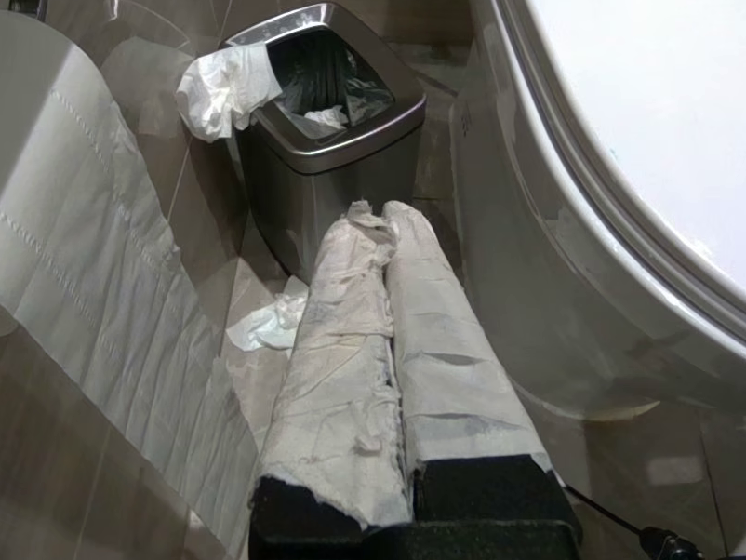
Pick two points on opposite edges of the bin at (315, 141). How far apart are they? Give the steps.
Real size ≈ 21.1 cm
Edge pixels: (240, 157), (423, 120)
Size in pixels = √((423 − 240)² + (157 − 120)²) = 187 px
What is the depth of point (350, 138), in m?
0.61
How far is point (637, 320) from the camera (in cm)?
40.2
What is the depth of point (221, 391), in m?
0.43
